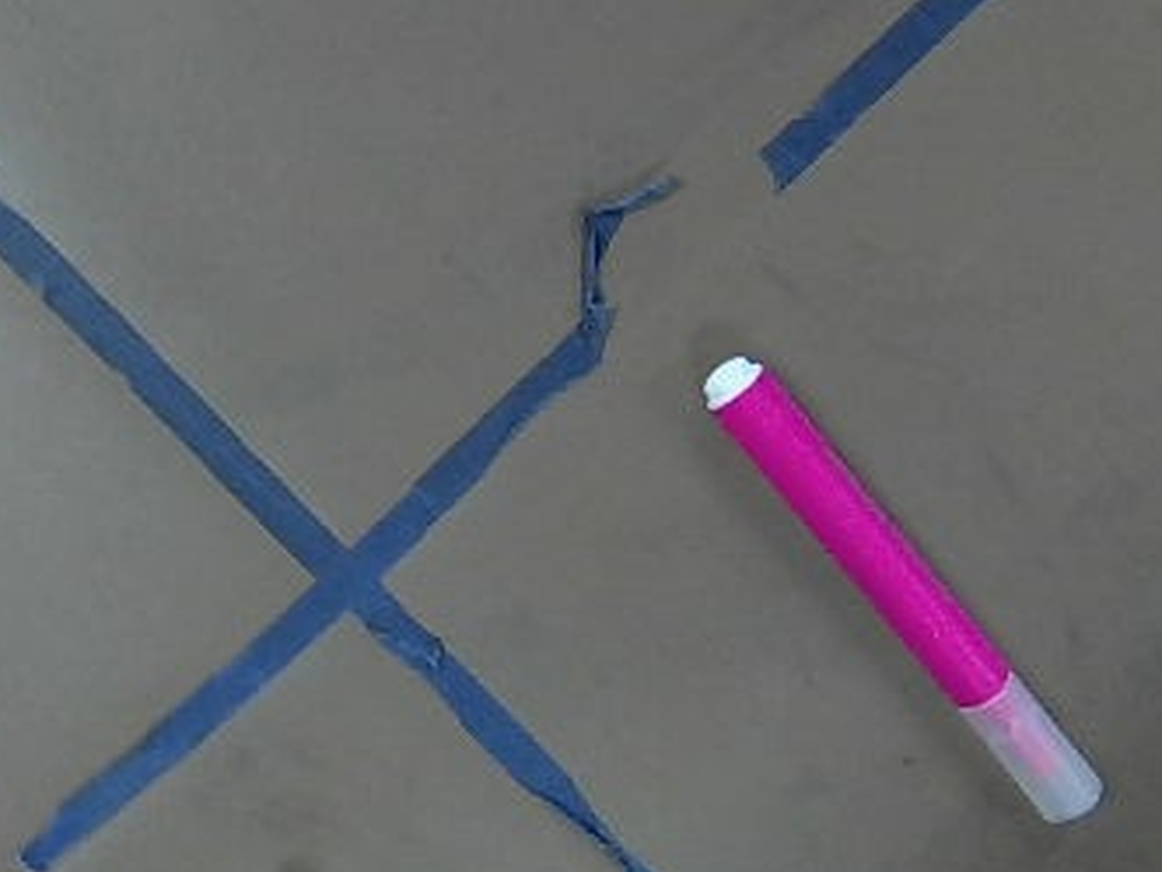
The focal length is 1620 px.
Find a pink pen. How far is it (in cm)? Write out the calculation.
Pixel: (761, 414)
Edges: (722, 368), (1084, 810)
Span in the image = √((1084 - 722)² + (810 - 368)²) = 571 px
Physical span ≈ 13.4 cm
Distance from the camera = focal length × physical span / span in the image = 1620 × 13.4 / 571 = 38.0 cm
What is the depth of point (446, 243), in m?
0.370
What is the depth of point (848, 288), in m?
0.374
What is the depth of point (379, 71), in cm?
36.5
